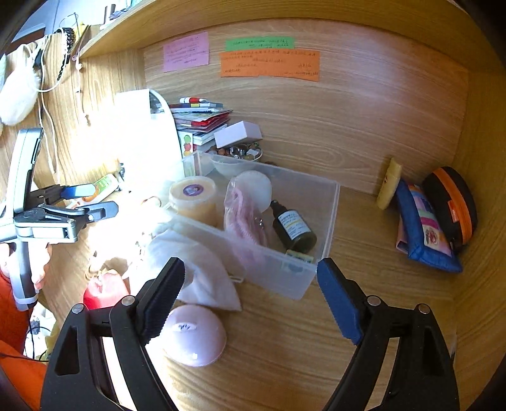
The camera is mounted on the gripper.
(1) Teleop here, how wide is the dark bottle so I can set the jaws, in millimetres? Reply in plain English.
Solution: I'd say 41 mm.
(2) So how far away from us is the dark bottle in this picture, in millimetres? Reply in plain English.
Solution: I'd say 242 mm.
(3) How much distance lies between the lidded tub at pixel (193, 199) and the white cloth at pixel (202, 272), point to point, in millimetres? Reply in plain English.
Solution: About 108 mm, straight-line.
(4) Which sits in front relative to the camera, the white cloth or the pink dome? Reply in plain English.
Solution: The pink dome sits closer.
